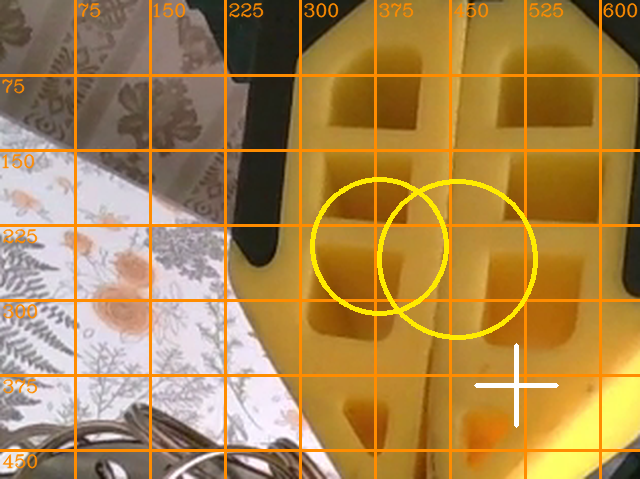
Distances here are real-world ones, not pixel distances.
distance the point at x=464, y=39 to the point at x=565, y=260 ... 3.0 cm
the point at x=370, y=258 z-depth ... 9.1 cm
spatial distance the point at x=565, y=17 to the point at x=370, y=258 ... 3.6 cm
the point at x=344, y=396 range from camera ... 8.6 cm
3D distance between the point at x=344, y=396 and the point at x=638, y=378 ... 3.2 cm
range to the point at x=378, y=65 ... 9.9 cm
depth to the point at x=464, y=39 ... 9.5 cm
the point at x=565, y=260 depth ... 8.3 cm
